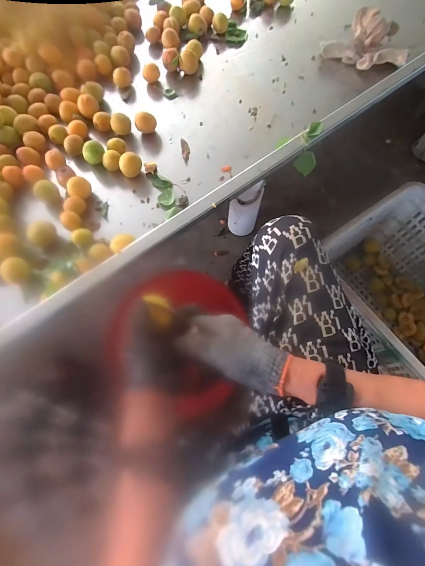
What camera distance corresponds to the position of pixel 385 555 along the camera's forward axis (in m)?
0.166

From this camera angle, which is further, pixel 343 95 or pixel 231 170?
pixel 343 95

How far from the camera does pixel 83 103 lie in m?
0.601

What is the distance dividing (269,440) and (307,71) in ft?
2.501

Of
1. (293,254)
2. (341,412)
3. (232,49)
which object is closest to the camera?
(341,412)

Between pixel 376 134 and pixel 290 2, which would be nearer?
pixel 290 2

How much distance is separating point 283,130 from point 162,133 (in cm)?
25.2

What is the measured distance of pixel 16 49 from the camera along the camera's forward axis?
2.101 ft

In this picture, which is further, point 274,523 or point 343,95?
point 343,95

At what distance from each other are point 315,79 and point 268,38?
0.600ft

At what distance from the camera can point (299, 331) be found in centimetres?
41.2

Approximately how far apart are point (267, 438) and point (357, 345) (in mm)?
178

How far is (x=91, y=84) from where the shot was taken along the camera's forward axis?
0.620 metres

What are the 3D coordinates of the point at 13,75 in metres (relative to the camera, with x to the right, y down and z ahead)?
(-0.423, -0.441, 0.618)

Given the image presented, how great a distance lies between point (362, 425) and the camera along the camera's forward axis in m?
0.261

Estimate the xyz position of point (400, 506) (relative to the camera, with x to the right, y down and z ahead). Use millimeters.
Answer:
(129, 153, 196)

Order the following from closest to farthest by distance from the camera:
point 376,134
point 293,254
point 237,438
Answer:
point 237,438
point 293,254
point 376,134

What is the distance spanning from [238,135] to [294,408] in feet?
1.700

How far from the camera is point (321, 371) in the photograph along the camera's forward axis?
319 millimetres

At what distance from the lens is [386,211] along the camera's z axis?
2.411 feet

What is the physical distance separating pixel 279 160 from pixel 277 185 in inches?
16.40

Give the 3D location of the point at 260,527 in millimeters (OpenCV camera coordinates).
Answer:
(36, 182, 213)

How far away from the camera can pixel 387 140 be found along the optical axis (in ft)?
3.484
